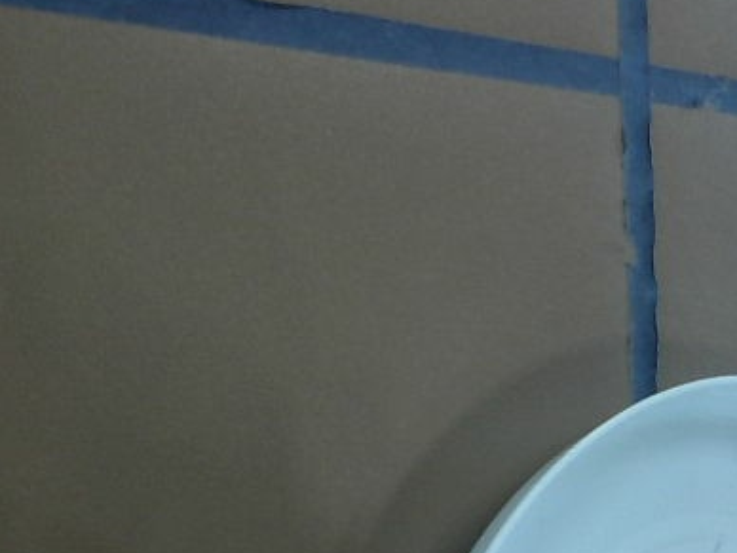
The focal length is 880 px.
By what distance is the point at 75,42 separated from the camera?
0.172 metres

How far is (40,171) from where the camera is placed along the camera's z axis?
0.549ft

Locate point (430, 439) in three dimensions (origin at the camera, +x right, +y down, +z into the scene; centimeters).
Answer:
(1.4, 3.6, 19.2)

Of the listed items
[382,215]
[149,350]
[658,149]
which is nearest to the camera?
[149,350]

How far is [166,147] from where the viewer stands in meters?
0.177

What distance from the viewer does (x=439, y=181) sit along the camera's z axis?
200mm

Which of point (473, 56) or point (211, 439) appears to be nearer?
point (211, 439)

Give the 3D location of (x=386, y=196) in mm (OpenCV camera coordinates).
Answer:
(4, -17, 194)

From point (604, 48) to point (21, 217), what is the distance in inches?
5.60

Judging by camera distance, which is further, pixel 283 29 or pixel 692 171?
pixel 692 171

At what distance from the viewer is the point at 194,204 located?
0.583 feet

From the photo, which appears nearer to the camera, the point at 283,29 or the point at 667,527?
the point at 283,29

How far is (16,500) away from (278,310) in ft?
0.195

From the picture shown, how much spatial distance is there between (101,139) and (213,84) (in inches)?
0.98

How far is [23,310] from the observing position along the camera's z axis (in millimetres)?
164

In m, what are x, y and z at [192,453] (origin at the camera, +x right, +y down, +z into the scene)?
(-0.034, 0.034, 0.172)

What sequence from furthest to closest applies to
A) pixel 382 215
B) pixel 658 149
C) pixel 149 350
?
pixel 658 149 → pixel 382 215 → pixel 149 350

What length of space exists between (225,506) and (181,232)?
54 millimetres

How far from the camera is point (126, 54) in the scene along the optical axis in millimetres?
176

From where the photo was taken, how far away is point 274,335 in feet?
0.595

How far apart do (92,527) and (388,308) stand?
0.073 meters

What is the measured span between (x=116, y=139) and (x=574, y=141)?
0.351 ft

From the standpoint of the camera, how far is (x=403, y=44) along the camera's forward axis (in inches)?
7.87
